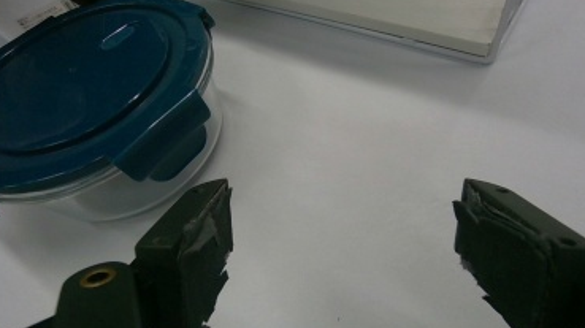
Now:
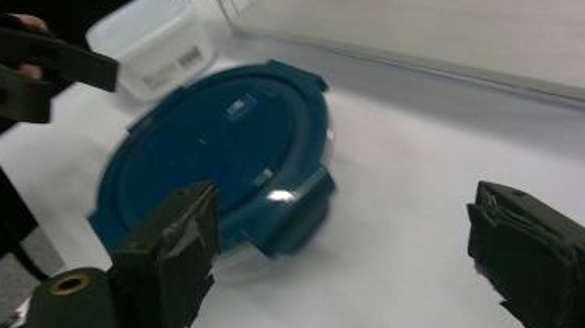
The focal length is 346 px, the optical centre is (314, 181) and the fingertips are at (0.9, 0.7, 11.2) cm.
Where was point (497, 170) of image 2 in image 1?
[382, 113]
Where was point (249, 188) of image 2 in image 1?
[117, 113]
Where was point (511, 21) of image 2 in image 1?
out of view
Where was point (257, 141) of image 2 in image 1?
[129, 68]
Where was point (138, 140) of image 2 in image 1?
out of view
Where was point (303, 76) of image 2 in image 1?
[185, 7]
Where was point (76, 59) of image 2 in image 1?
out of view
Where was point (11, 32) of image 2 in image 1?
out of view
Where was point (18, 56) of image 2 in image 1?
out of view
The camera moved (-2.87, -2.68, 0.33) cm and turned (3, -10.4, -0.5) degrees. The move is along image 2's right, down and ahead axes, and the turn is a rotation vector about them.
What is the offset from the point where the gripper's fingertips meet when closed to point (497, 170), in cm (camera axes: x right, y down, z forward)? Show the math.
Match in image 1: (382, 113)
Lens distortion: small
With the camera's turn undone = (382, 113) rotated by (-3, 10.4, 0.5) degrees = (450, 129)
Disparity in x = 450 - 497 = -47 px
Pixels from centre = 450 - 314 = 136 px
Depth = (focal length · move right - pixels from centre · move ahead) / disparity = (346 · (-2.87) - 136 · 0.33) / (-47) = (-993.02 - 44.88) / (-47) = -1037.9 / (-47) = 22.1 cm
Right of the camera = (x - centre x) · depth / focal length = (497 - 314) · 22.1 / 346 = 11.7 cm
Down from the camera = (y - centre y) · depth / focal length = (170 - 181) · 22.1 / 346 = -0.7 cm
From the fingertips = (right, down, depth) - fingertips = (11.7, -0.7, 22.1) - (0.9, 0.7, 11.2) = (10.8, -1.4, 10.9) cm
Would closing now pinch that exact spot? no
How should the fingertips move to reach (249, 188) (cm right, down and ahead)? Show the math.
Match in image 1: (117, 113)
Lens distortion: small
With the camera's turn undone = (117, 113) rotated by (-3, 10.4, 0.5) degrees = (195, 135)
Disparity in x = 195 - 249 = -54 px
Pixels from centre = 195 - 314 = -119 px
Depth = (focal length · move right - pixels from centre · move ahead) / disparity = (346 · (-2.87) - (-119) · 0.33) / (-54) = (-993.02 - (-39.27)) / (-54) = -953.75 / (-54) = 17.7 cm
Right of the camera = (x - centre x) · depth / focal length = (249 - 314) · 17.7 / 346 = -3.3 cm
Down from the camera = (y - centre y) · depth / focal length = (188 - 181) · 17.7 / 346 = 0.4 cm
From the fingertips = (right, down, depth) - fingertips = (-3.3, 0.4, 17.7) - (0.9, 0.7, 11.2) = (-4.2, -0.3, 6.5) cm
Would closing now pinch that exact spot? no
